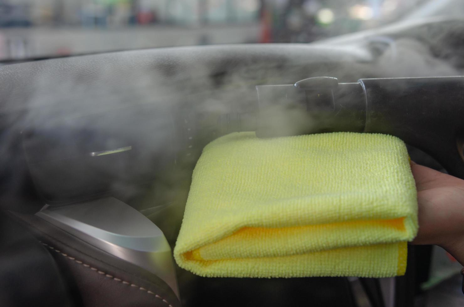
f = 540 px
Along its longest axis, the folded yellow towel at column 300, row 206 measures 189 mm.
